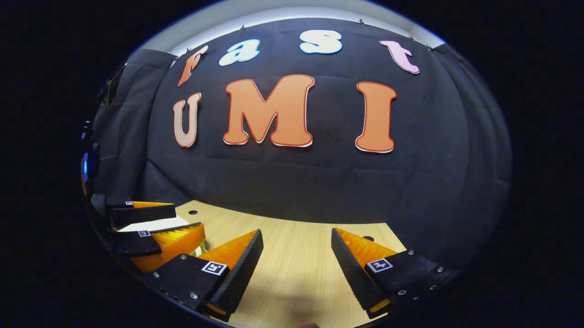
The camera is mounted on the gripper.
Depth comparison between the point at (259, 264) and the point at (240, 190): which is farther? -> The point at (240, 190)
